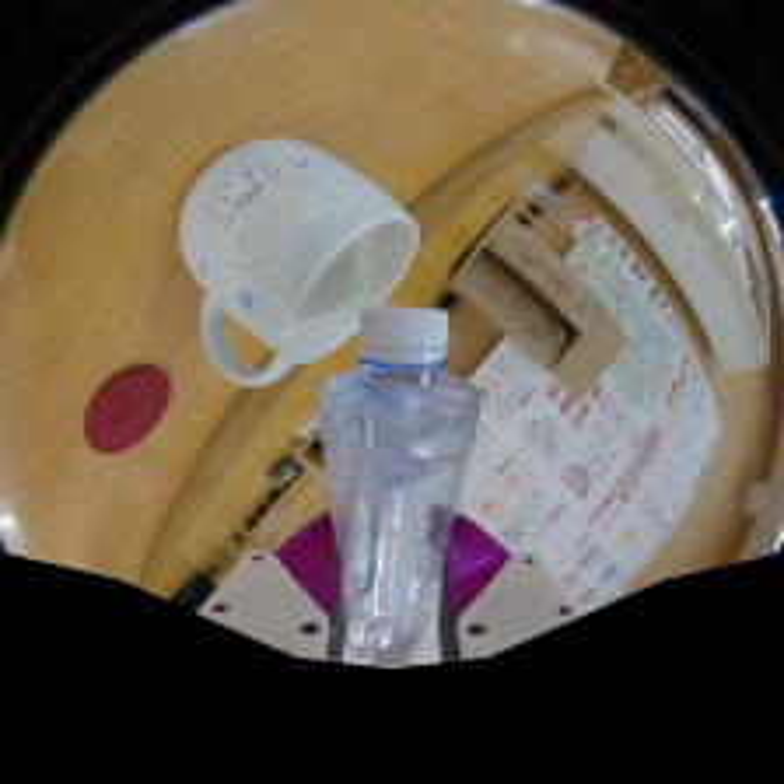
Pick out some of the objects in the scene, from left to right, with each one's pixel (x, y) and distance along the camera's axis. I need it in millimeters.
- white mug: [281, 236]; 80 mm
- brown cardboard box: [512, 278]; 625 mm
- printed paper sheet: [596, 484]; 772 mm

